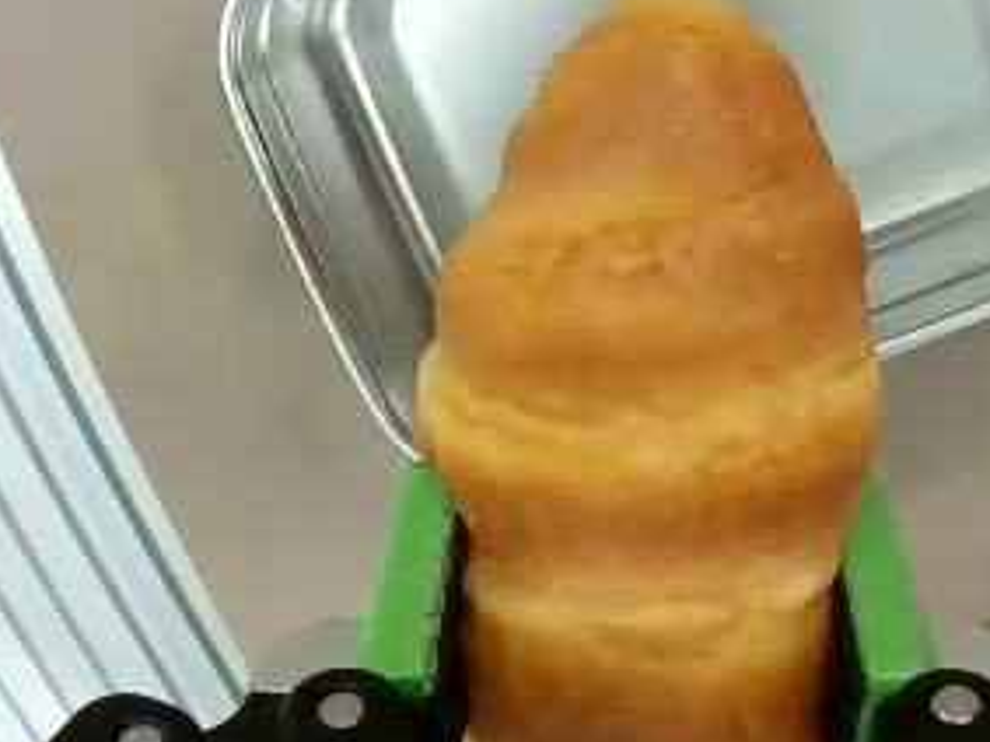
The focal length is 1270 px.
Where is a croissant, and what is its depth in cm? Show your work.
Position in the image: (645, 379)
Edge pixels: (442, 481), (862, 481)
Size in pixels = 862 - 442 = 420 px
Actual size: about 4.1 cm
Depth = focal length * actual size / size in pixels = 1270 * 4.1 / 420 = 12.4 cm
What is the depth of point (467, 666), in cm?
12.2
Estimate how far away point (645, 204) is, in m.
0.117
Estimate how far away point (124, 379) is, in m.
0.322
